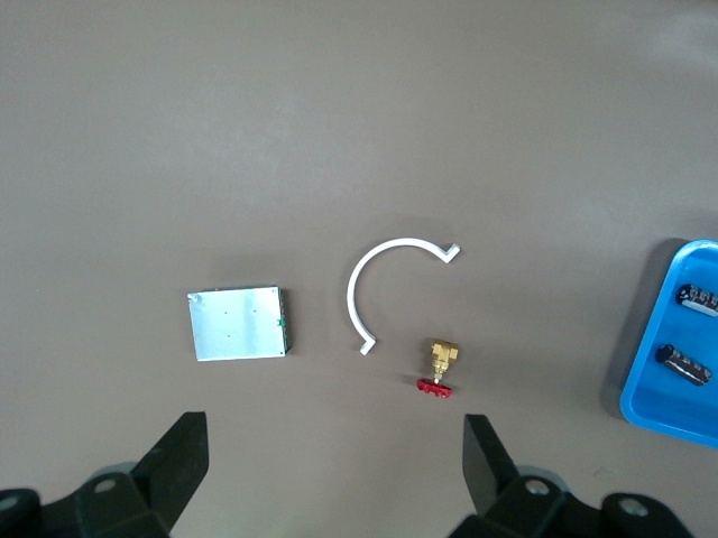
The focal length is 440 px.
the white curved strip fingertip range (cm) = 44.4
